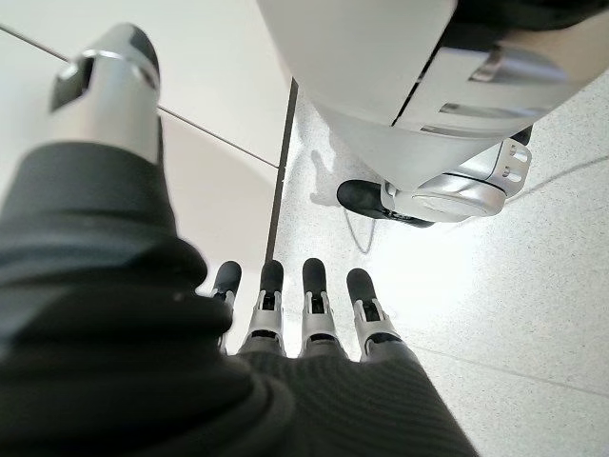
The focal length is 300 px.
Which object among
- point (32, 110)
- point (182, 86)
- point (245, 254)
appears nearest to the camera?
point (32, 110)

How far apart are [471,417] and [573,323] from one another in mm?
239

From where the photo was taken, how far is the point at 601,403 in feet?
1.648

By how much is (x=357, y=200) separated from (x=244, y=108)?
29.2cm

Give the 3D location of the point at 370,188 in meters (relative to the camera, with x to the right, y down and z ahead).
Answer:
(0.171, -0.045, 0.594)

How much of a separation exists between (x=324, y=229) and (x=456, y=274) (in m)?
0.257

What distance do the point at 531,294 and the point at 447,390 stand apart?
8.97 inches

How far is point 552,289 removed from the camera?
53.4 cm

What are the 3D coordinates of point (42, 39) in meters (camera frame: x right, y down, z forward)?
(-0.156, -0.111, 0.197)

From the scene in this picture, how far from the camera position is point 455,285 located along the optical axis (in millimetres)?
570

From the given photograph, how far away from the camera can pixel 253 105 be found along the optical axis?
0.458m

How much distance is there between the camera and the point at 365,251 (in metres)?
0.609

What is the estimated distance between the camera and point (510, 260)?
0.553 m

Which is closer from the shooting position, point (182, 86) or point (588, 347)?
point (182, 86)

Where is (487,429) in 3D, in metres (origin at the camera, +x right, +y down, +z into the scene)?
(0.354, 0.381, 0.535)

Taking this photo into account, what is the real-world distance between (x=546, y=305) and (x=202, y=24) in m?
0.689

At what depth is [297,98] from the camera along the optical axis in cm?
66.3

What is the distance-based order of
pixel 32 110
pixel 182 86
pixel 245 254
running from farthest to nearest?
pixel 245 254
pixel 182 86
pixel 32 110

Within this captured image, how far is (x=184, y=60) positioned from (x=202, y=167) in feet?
0.376

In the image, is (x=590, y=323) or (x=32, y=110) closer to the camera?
(x=32, y=110)

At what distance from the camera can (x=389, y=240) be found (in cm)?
60.0

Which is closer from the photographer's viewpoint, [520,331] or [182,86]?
[182,86]

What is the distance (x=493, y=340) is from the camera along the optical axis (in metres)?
0.550
